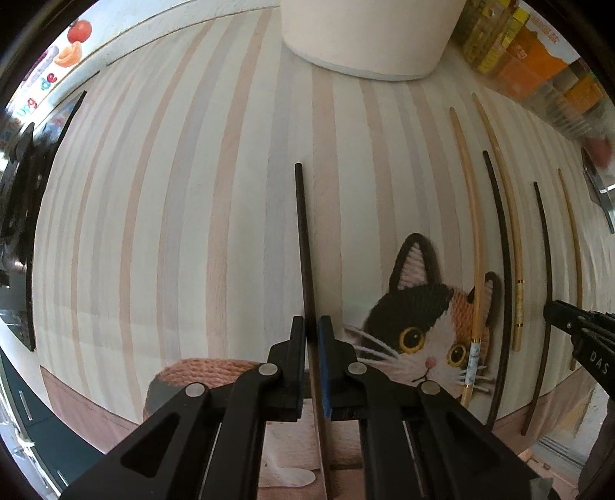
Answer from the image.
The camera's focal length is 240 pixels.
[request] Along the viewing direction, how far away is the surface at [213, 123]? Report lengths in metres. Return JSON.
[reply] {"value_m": 0.143}
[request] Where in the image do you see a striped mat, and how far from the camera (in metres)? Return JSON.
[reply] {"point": [173, 192], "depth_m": 0.138}
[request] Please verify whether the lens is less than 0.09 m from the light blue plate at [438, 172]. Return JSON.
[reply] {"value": null}
